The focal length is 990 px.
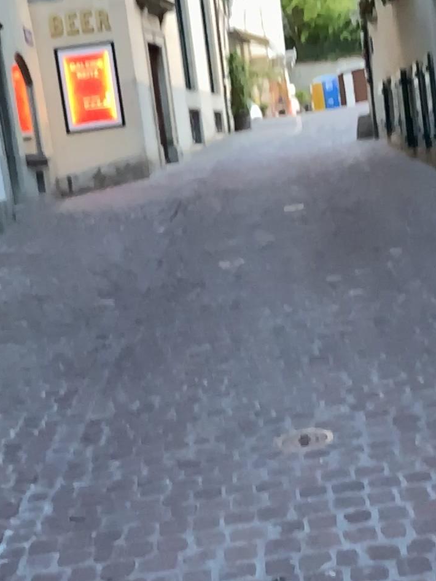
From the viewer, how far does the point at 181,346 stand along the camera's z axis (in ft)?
15.9

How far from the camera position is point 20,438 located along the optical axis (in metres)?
3.97

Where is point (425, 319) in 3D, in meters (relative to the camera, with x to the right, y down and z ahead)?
(0.95, 0.14, 4.60)

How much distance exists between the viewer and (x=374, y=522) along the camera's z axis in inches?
110

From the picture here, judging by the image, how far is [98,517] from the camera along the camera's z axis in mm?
3152

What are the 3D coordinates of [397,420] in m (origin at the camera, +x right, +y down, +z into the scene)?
(0.64, 0.47, 3.57)

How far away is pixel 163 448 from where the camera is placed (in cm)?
364

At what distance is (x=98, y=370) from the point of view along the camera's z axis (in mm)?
4668

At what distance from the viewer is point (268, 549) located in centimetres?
274

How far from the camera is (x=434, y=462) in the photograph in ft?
10.4

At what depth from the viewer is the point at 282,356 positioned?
454 cm
